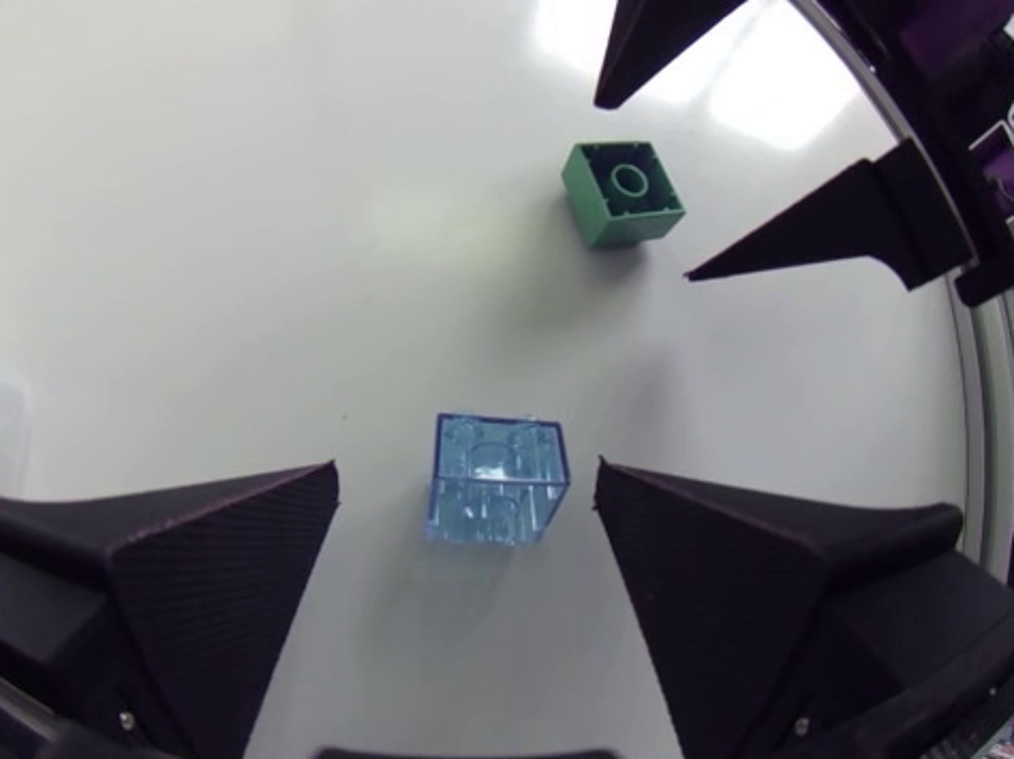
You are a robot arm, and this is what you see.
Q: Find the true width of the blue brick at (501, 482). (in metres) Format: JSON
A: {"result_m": 0.032}
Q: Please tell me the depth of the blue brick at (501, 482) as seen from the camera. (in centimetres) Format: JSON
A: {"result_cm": 11.2}
